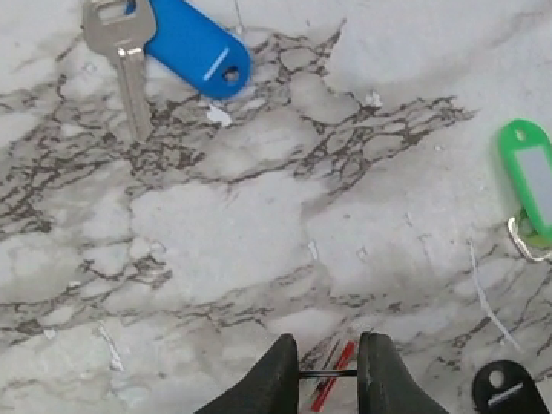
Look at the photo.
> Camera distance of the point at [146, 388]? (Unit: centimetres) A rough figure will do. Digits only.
20
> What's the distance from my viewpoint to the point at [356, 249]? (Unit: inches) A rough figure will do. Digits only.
8
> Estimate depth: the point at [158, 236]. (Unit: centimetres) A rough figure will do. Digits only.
21
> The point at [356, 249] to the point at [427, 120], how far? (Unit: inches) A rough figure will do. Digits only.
2
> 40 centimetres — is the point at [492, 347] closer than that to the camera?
Yes
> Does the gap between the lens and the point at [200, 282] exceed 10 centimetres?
Yes
